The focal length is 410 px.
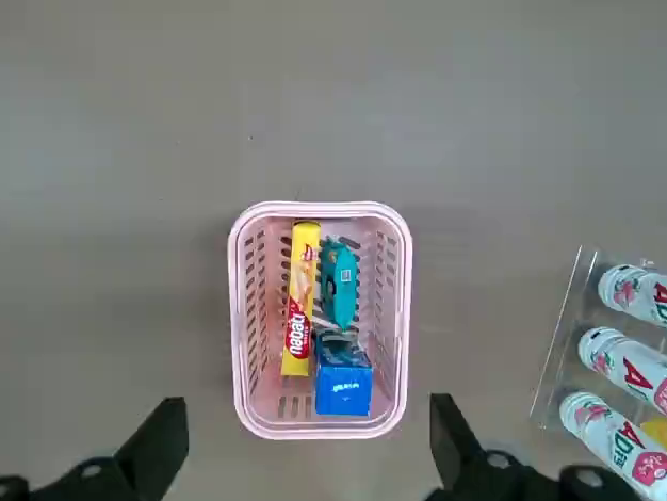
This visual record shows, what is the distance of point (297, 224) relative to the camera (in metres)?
0.50

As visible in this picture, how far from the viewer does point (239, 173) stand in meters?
0.57

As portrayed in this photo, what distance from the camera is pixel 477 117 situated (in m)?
0.57

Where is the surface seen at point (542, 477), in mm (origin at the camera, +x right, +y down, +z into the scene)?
(50, 54, 97)

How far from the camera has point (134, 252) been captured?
23.20 inches

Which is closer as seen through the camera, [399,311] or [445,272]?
[399,311]

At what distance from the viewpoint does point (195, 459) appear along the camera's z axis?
0.65 m

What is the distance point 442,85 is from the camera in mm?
563

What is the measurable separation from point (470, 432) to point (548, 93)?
0.59 meters

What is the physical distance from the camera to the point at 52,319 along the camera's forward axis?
0.60 metres

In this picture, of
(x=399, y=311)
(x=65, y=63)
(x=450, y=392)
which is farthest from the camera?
(x=450, y=392)

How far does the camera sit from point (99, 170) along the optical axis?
22.42 inches

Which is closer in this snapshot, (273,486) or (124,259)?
(124,259)

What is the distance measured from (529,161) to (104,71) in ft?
1.95

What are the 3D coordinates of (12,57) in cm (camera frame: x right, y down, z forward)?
(-42.1, -25.4, 54.3)

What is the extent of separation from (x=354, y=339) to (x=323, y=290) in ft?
0.29

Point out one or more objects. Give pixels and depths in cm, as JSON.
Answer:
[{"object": "pink basket", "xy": [240, 349], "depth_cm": 46.1}]

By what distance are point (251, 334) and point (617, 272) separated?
1.658 ft
